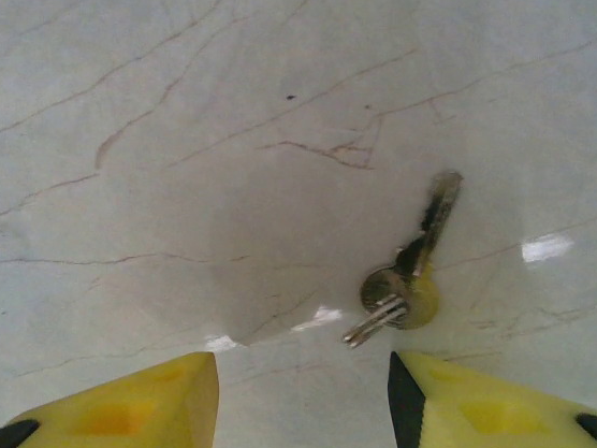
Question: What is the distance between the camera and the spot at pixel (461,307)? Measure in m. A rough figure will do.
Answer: ~0.09 meters.

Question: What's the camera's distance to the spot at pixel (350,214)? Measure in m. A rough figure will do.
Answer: ~0.08 meters.

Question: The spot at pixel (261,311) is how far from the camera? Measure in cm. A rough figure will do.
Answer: ~10 centimeters.

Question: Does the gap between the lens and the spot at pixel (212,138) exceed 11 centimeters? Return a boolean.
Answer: False

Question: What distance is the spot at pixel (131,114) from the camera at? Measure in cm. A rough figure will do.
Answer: ~8 centimeters.

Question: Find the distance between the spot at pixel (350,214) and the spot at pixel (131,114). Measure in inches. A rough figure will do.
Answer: ~2 inches.

